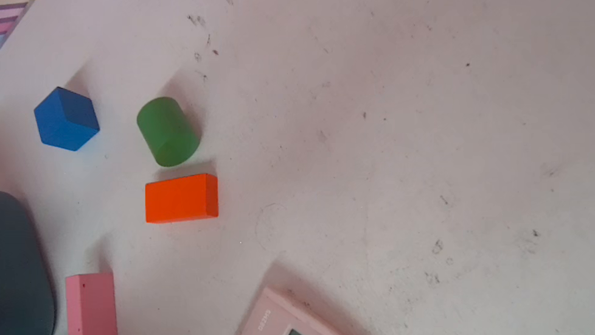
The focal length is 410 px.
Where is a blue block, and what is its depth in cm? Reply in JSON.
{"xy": [68, 123], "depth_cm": 30.0}
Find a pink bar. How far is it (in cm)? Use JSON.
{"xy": [92, 329], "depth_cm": 28.0}
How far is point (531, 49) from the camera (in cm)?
19.4
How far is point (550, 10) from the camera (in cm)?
19.1
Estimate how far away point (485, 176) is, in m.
0.198
